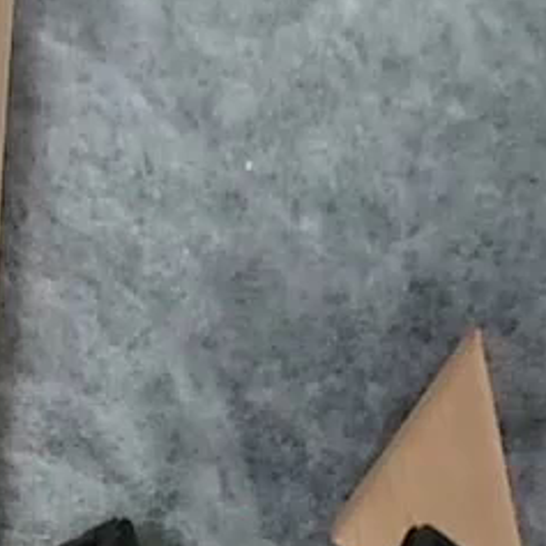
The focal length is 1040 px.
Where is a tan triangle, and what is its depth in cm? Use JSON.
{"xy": [441, 471], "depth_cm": 13.9}
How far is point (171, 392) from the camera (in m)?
0.146
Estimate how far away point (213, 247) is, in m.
0.143
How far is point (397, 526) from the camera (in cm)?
14.1
